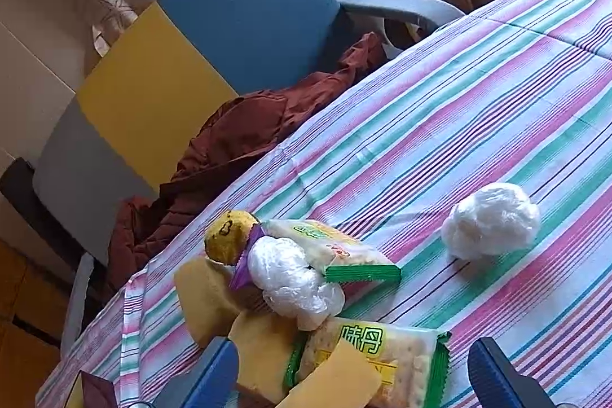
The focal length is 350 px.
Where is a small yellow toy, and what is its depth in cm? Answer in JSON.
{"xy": [226, 235], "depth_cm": 28.4}
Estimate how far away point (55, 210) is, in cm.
83.6
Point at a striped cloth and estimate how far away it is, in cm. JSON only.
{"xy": [521, 75], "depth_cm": 27.9}
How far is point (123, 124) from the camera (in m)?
0.779
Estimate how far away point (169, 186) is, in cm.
55.2
